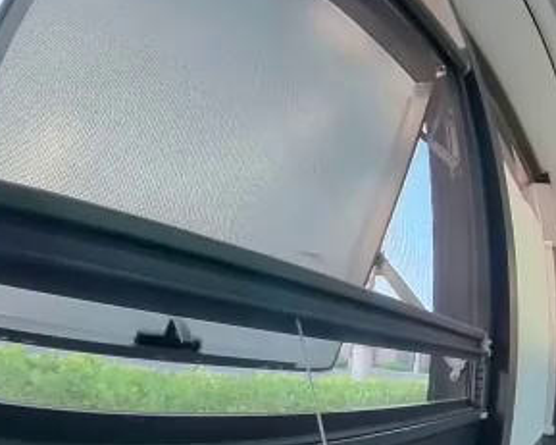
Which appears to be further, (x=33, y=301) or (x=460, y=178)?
(x=460, y=178)

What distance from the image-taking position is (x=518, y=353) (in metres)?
0.38

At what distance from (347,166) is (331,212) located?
0.11 m

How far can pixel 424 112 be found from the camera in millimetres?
683

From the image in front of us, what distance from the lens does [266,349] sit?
55.3 centimetres

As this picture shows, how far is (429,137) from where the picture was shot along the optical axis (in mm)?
663

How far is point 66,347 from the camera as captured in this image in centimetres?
36.7

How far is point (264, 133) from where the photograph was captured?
1.799 feet

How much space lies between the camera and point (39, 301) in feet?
1.21

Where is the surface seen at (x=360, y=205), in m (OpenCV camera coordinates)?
(0.188, -0.044, 0.667)

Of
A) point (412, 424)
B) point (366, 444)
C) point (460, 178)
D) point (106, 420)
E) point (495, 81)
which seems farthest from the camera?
point (495, 81)

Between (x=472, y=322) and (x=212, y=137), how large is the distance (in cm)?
53.8

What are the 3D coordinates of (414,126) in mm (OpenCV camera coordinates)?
(324, -247, 686)

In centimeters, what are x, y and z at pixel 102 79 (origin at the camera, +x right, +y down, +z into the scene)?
(-25.7, -22.7, 40.8)

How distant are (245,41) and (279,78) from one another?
9.0 cm

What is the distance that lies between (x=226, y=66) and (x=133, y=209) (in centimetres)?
28.5

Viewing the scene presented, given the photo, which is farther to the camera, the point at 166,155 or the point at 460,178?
the point at 460,178

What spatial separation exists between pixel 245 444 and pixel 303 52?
638 mm

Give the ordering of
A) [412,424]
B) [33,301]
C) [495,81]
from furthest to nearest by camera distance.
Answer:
[495,81] > [33,301] > [412,424]

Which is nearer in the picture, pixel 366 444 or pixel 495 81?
pixel 366 444

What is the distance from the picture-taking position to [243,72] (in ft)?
1.70

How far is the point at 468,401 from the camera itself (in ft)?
1.08

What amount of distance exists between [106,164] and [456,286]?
0.62 m
